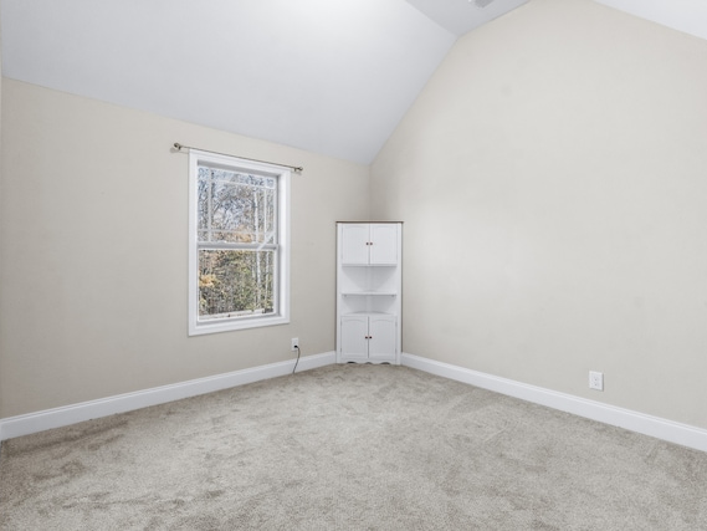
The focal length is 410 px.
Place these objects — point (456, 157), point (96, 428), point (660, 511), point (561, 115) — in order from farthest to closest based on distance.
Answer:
1. point (456, 157)
2. point (561, 115)
3. point (96, 428)
4. point (660, 511)

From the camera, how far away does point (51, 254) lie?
9.14 feet

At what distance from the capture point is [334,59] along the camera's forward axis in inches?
143

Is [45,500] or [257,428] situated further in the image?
[257,428]

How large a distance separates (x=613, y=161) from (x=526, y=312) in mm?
1344

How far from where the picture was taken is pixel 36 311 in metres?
2.73

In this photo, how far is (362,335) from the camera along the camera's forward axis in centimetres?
463

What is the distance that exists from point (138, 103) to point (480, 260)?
3.18 meters

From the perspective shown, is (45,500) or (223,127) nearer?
(45,500)

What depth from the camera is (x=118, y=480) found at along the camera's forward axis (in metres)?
2.16

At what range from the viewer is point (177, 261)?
342cm

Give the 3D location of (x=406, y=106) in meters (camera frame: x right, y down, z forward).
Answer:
(0.58, -1.74, 4.49)

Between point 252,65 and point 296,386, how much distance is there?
2.82m

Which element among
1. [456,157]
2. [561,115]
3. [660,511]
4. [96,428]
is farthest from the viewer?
[456,157]

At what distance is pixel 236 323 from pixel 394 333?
5.72 ft

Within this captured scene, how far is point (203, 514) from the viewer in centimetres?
189

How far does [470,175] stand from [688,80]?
5.53 ft

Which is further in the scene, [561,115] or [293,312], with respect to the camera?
[293,312]

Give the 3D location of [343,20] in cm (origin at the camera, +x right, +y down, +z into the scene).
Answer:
(-8, -200, 335)

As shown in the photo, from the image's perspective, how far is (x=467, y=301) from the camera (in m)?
3.97

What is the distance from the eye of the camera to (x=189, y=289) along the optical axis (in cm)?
349

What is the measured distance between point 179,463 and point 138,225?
1809 mm

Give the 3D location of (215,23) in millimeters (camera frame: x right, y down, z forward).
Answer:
(-997, -1748, 2940)
